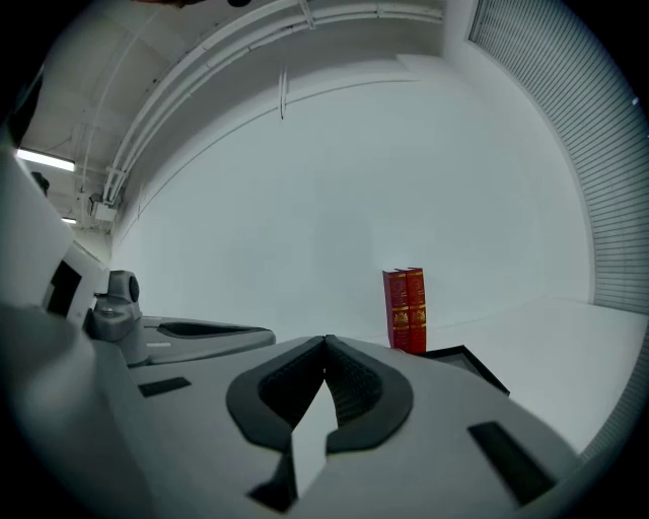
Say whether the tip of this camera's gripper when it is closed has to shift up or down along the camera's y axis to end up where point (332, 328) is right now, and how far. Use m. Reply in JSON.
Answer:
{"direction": "down", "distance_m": 0.233}

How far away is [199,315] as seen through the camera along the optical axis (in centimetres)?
80.9

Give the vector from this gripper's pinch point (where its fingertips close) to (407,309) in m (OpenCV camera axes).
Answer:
(0.236, 0.085, 0.280)

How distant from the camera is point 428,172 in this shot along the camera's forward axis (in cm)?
52.3

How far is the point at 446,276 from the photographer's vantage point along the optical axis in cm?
50.2

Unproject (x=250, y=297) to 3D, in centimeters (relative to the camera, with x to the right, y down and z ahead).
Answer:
(-36.5, 18.5, 70.2)

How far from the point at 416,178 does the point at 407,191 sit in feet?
0.24

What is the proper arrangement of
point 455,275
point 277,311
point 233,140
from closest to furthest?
point 455,275, point 277,311, point 233,140

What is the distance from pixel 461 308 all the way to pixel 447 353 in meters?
0.27

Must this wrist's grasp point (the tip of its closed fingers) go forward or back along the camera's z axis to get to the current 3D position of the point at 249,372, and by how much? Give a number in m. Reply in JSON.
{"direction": "back", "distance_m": 0.054}

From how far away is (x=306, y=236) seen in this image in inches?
25.27

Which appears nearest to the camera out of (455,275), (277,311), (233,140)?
(455,275)

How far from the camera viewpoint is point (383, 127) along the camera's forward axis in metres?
0.57

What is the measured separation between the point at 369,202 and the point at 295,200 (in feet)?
1.06

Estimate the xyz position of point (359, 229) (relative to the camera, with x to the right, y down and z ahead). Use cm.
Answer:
(13.6, -12.1, 59.1)

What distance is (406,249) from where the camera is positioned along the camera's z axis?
21.49 inches

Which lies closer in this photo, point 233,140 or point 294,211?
point 294,211

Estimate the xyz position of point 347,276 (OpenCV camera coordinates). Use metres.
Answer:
(0.088, 0.064, 0.597)

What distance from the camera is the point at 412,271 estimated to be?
38.9 centimetres

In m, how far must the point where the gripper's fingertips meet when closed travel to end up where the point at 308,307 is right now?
0.55

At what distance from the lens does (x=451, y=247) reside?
0.50 metres

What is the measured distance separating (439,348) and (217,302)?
1.13 m

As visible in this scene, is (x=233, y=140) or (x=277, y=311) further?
(x=233, y=140)

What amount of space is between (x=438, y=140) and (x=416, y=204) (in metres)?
0.38

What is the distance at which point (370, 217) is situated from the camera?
0.58 metres

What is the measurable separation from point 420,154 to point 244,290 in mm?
1043

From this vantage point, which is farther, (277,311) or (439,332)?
(277,311)
